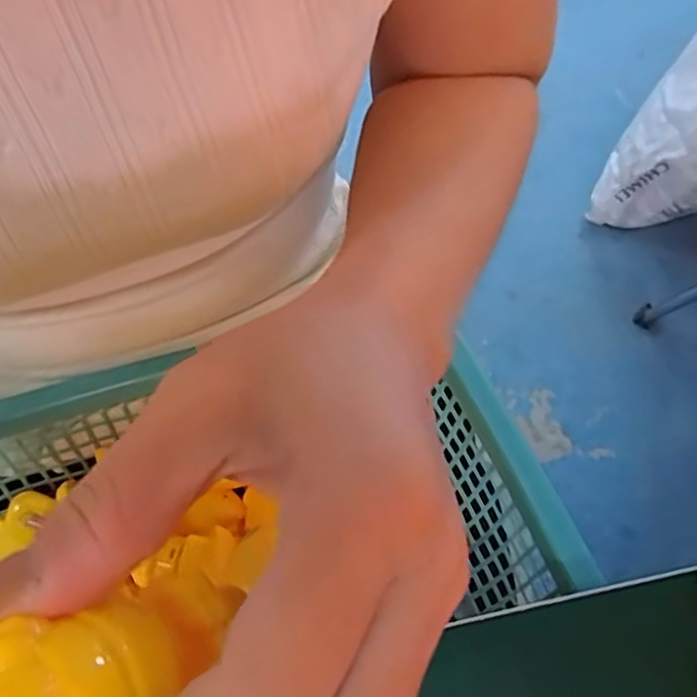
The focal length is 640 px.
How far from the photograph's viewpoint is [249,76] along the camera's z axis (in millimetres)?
164

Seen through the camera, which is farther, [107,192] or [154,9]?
[107,192]

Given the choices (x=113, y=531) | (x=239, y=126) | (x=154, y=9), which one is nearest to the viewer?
(x=113, y=531)

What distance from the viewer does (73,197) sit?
0.17 meters

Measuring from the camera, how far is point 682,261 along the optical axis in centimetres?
125.9

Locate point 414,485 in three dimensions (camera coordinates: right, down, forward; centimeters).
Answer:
(1.2, 2.4, 11.2)

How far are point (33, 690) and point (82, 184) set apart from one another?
12.1 centimetres

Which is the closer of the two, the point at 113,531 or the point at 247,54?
the point at 113,531

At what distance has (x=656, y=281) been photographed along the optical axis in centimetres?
123.4

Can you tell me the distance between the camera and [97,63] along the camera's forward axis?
150 mm

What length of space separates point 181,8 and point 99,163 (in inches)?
1.70

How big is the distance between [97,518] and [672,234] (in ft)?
4.71

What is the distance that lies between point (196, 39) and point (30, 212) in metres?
0.06

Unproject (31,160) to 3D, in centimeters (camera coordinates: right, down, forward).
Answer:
(-7.8, -4.6, 16.0)

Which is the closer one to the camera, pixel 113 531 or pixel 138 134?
pixel 113 531

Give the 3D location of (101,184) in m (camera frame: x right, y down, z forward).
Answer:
(-0.065, -0.043, 0.171)

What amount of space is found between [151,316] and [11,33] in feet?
0.58

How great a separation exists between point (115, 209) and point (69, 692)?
124 millimetres

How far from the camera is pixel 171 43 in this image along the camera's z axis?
0.500 ft

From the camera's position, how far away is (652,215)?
122.5cm

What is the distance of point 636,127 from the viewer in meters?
1.17

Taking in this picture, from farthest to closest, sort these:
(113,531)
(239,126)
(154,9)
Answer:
1. (239,126)
2. (154,9)
3. (113,531)

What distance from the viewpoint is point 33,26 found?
0.14 m
